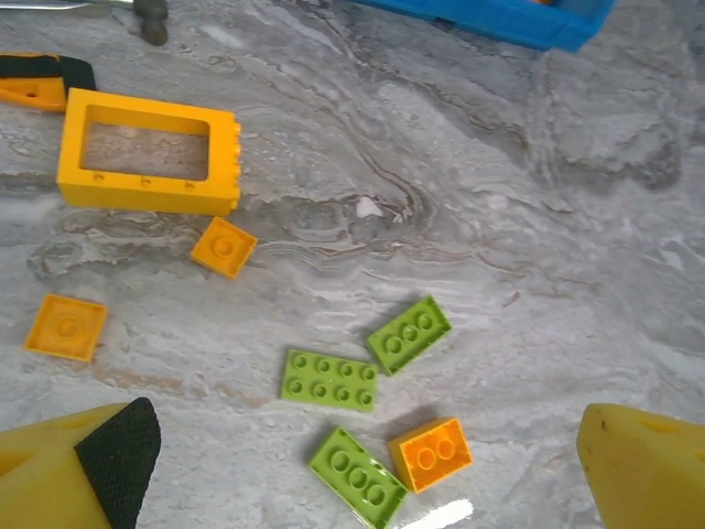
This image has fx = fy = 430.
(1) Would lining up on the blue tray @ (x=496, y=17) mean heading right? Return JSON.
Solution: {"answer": true}
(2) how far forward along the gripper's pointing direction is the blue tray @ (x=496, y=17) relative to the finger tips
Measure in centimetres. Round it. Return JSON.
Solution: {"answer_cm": 41}
